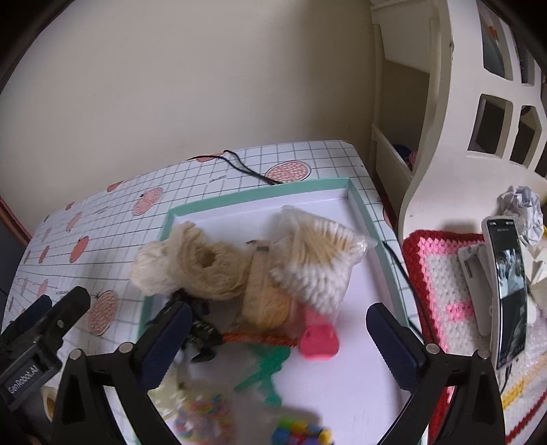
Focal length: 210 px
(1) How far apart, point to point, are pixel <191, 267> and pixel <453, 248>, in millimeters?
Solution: 284 millimeters.
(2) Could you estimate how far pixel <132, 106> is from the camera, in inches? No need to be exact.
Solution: 13 inches.
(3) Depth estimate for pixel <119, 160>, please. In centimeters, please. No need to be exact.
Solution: 43 centimeters.
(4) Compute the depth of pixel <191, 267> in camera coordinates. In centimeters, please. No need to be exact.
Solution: 15 centimeters.
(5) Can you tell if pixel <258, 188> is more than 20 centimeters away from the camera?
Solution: Yes.
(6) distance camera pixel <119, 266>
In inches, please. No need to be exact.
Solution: 10 inches.
